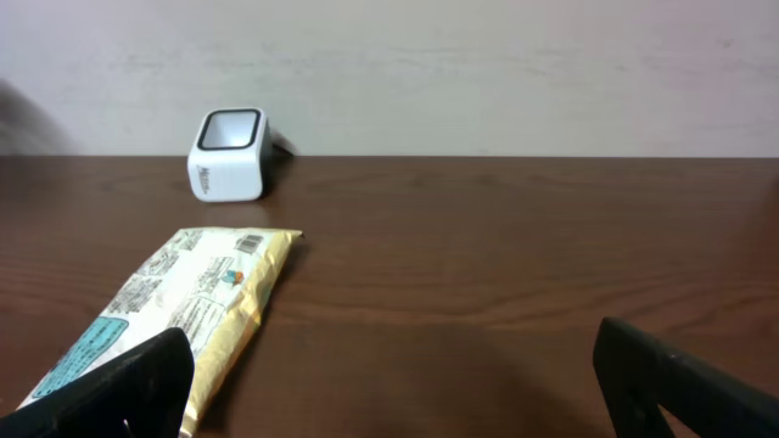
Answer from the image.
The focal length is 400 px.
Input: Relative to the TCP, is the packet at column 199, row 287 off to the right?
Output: no
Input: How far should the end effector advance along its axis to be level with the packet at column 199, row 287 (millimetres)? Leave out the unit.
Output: 179
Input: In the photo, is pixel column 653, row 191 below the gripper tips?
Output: no
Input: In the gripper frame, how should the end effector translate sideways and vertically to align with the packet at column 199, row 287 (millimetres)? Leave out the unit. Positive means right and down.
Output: (-144, 103)
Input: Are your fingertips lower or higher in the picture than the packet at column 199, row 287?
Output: lower
